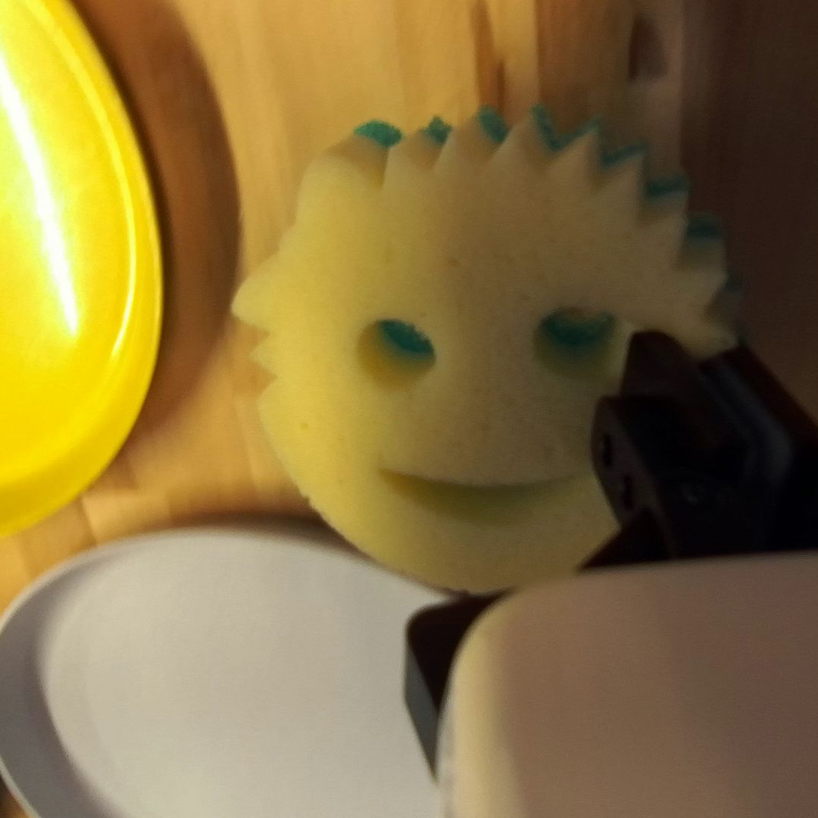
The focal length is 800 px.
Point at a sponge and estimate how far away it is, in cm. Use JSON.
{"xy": [488, 248], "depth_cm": 14.3}
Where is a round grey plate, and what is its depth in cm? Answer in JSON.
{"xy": [195, 666], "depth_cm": 33.1}
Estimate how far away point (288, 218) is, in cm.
23.6
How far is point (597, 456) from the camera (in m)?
0.151
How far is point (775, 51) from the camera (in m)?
0.194
